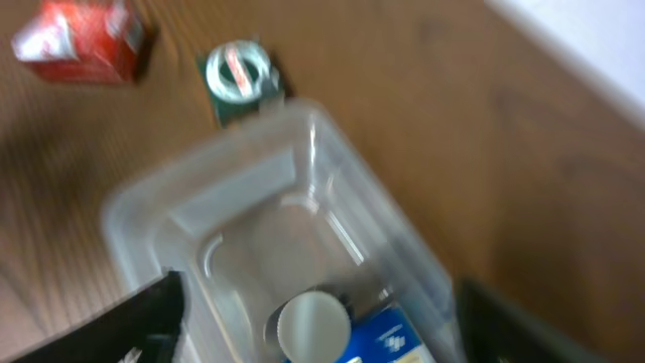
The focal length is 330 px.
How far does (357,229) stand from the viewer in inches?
10.50

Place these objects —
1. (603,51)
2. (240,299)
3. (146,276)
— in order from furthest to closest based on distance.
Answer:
1. (603,51)
2. (240,299)
3. (146,276)

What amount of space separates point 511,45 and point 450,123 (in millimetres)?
128

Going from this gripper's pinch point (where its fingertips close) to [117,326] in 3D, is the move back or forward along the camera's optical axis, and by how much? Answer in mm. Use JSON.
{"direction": "back", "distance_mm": 34}

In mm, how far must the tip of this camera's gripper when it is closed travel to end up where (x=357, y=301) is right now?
163

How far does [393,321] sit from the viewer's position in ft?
0.70

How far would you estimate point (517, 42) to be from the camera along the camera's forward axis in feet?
1.15

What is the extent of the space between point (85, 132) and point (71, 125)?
16mm

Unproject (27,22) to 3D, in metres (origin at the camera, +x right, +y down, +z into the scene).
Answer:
(-0.304, -0.164, 0.339)

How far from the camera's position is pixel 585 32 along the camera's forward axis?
317mm

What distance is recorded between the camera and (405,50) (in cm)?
34.2

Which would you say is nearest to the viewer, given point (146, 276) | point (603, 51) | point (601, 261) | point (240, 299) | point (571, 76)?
point (146, 276)

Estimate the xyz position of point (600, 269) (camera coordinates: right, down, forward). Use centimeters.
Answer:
(22.7, 7.3, 26.2)

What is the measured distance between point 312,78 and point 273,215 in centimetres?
14.5

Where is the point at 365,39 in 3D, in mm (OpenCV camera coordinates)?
(49, -149, 346)

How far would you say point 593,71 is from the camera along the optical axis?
0.33m

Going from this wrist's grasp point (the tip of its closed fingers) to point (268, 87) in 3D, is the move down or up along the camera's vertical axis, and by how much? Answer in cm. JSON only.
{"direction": "up", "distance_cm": 11.6}

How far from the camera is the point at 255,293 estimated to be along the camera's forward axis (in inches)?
9.68

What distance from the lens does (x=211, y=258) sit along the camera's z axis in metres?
0.25

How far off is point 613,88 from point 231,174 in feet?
1.24

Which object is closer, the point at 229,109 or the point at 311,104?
the point at 229,109

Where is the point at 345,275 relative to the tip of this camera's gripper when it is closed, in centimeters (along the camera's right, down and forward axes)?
(2.0, 3.9, 15.8)

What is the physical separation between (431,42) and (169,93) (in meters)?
0.27

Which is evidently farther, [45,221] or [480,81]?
[480,81]

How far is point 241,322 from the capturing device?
23.8 cm

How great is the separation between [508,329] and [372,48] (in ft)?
1.07
